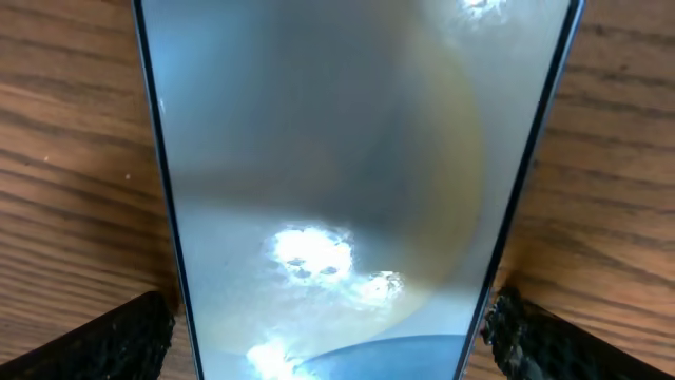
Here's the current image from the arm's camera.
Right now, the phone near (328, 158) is 4.5 cm from the gripper tips.
